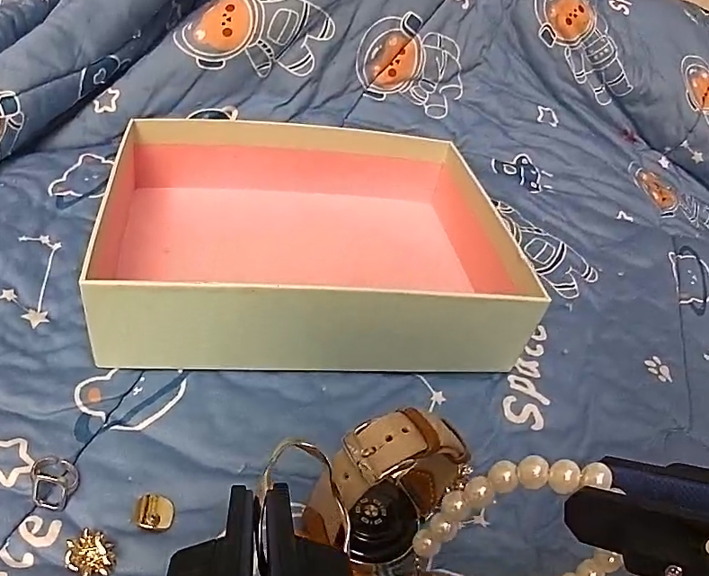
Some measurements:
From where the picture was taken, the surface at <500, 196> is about 41.0cm away.
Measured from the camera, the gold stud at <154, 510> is 17.3cm away.
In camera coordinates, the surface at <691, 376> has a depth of 30.9cm.
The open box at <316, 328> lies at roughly 22.3cm from the camera.
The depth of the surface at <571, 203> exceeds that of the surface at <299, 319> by 21.2cm.
